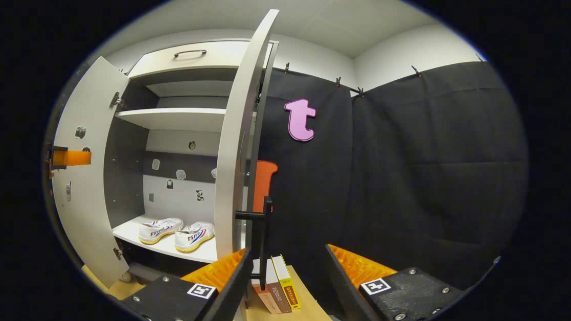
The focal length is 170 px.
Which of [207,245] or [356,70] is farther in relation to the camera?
[356,70]

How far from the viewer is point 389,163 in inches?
27.19

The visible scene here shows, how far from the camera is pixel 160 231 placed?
14.67 inches

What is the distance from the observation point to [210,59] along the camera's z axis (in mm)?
373

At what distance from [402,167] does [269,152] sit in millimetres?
651

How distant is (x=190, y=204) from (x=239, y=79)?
66.9 centimetres

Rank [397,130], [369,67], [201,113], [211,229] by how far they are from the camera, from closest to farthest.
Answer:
[201,113], [211,229], [397,130], [369,67]

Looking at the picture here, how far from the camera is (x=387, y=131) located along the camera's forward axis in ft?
2.418

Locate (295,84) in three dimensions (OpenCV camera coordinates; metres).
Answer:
(0.063, -0.527, 0.890)

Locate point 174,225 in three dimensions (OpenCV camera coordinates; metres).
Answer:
(-0.414, 0.264, 0.457)

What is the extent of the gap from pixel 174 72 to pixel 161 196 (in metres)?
0.587

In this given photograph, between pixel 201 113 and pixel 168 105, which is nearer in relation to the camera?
pixel 201 113

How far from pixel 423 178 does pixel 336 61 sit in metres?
1.900

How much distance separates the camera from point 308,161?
2.748ft

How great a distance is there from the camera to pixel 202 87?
1.689 ft

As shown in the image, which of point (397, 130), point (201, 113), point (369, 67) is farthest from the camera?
point (369, 67)

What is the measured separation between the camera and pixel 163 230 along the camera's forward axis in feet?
1.278

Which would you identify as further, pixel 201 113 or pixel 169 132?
pixel 169 132

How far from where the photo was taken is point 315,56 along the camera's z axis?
5.122ft

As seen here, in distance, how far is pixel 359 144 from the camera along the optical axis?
2.995 ft

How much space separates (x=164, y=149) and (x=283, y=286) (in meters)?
0.781

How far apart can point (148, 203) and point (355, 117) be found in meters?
1.309

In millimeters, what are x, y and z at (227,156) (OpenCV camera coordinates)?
(-45, -4, 123)
